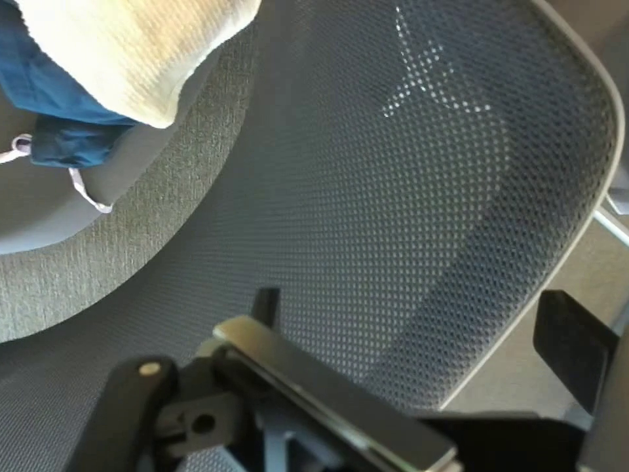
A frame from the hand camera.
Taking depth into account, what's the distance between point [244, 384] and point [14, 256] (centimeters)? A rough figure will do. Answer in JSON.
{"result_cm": 146}
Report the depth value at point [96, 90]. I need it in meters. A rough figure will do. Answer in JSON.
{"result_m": 0.33}
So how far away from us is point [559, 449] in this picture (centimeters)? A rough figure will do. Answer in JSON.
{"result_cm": 8}
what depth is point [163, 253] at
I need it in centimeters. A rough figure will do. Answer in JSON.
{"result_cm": 41}
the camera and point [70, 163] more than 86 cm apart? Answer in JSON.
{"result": false}
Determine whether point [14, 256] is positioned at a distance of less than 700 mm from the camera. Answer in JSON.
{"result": false}
